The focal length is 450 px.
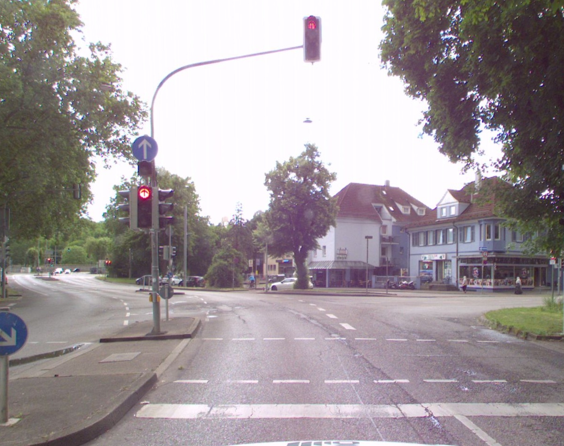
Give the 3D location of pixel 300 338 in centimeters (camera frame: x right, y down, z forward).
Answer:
(46, 263, 1020)

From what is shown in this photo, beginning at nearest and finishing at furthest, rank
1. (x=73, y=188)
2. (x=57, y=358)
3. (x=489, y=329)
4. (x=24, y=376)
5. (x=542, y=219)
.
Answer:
(x=24, y=376)
(x=57, y=358)
(x=489, y=329)
(x=542, y=219)
(x=73, y=188)

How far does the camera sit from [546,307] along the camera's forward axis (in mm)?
18824

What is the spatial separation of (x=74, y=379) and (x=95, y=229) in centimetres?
5327

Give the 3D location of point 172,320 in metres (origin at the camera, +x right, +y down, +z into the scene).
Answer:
(-3.22, 2.91, 13.70)

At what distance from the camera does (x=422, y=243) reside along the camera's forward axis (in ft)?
170

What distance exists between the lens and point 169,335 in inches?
409

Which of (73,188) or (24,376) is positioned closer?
(24,376)

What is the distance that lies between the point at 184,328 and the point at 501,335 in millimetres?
8047

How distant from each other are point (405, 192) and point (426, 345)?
5986cm

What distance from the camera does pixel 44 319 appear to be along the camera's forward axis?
1613 cm

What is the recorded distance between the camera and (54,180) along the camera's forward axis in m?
34.1

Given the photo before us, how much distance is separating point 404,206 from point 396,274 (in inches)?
368

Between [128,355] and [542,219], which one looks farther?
[542,219]

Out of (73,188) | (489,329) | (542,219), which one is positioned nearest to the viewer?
(489,329)

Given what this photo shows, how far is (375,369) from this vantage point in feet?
22.2

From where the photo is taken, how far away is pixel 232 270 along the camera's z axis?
1725 inches

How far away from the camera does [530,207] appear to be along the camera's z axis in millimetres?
14248

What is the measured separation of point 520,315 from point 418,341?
7.86 metres

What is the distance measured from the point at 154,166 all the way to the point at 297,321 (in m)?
6.13

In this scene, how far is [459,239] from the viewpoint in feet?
151

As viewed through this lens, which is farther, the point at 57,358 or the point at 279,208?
the point at 279,208

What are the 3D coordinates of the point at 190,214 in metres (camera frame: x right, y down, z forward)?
(-14.29, -1.08, 74.84)
